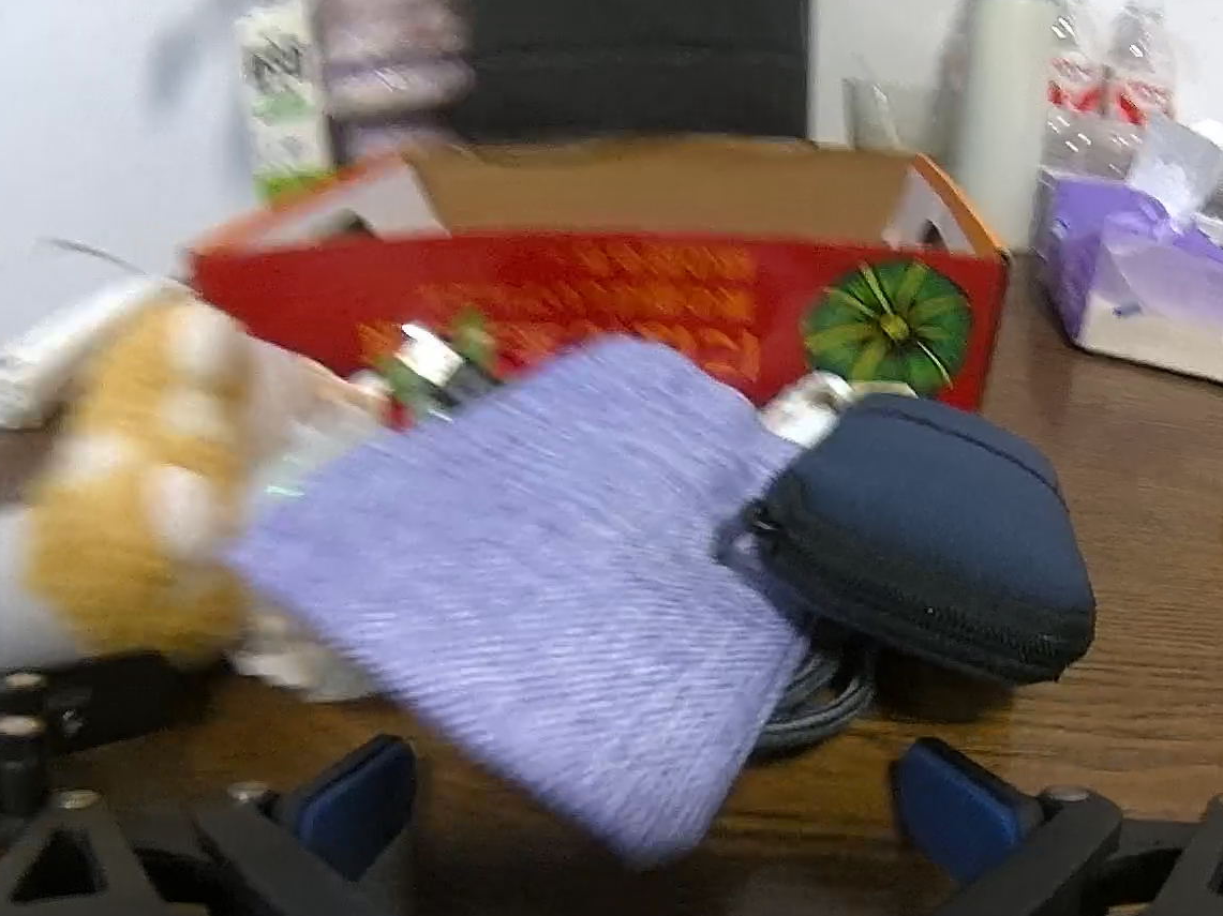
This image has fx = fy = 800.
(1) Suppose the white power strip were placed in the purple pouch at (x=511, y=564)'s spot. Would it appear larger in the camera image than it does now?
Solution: yes
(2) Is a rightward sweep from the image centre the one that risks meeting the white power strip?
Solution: no
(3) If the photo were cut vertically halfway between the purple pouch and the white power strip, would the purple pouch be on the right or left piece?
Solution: right
